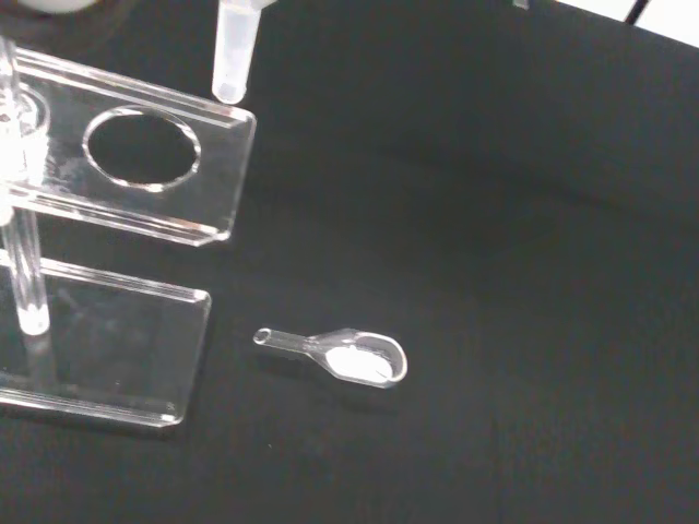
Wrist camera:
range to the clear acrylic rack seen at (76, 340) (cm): 41.5
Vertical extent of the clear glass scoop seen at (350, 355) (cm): 1.6
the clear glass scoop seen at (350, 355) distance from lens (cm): 45.7
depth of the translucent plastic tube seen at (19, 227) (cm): 32.1
